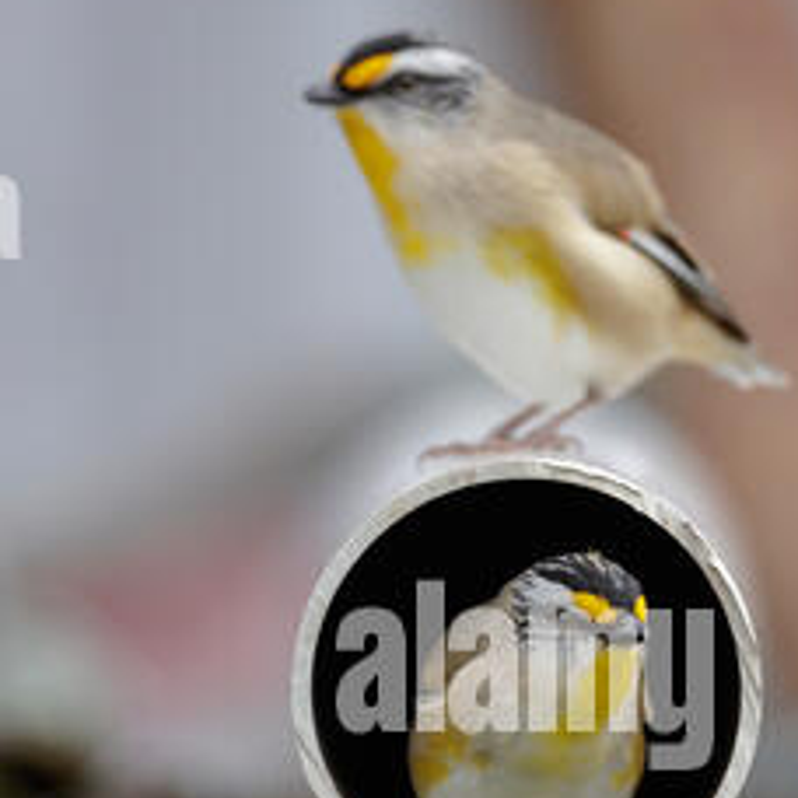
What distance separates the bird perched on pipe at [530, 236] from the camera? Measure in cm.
59.7 cm
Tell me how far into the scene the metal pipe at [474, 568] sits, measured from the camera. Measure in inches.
24.8 in
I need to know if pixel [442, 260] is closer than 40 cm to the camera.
no
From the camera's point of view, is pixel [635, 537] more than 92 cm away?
no
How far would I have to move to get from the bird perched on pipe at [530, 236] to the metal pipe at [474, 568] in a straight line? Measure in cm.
6.9 cm
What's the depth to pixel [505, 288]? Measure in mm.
591 mm
